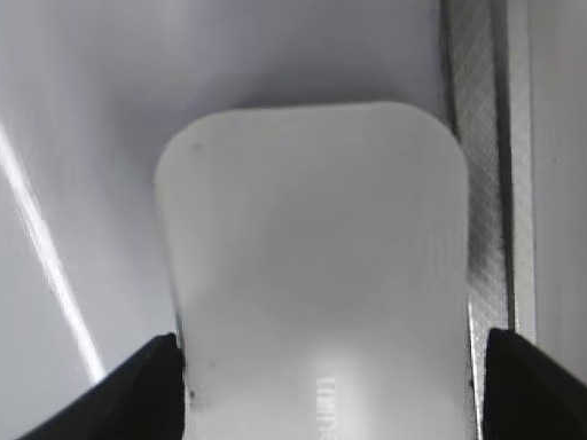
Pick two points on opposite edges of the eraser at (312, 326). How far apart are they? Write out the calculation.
Actual size ~ 6.0 cm
Edge pixels: (180, 328), (466, 325)
Size in pixels = sqrt((466 - 180)**2 + (328 - 325)**2) = 286 px
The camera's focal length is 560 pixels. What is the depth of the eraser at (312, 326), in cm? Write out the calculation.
Distance = focal length * actual size / size in pixels = 560 * 6.0 / 286 = 11.7 cm
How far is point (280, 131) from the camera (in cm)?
10.7
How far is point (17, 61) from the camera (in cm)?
13.2
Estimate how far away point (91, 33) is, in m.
0.129
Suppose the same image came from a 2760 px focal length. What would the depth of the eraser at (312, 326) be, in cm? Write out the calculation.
Distance = focal length * actual size / size in pixels = 2760 * 6.0 / 286 = 57.9 cm
